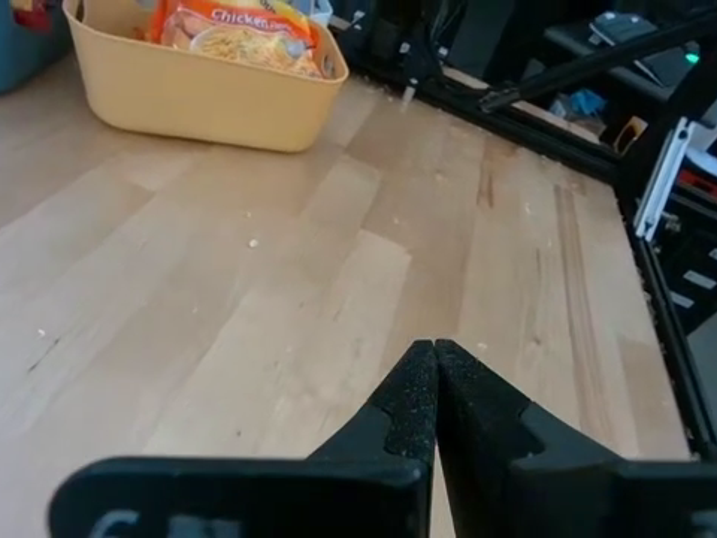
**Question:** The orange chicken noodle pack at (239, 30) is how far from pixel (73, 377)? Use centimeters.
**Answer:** Around 28.9 cm.

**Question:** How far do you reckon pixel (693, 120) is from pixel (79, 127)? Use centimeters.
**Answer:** The distance is about 64.9 cm.

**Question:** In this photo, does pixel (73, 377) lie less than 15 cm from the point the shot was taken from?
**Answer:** no

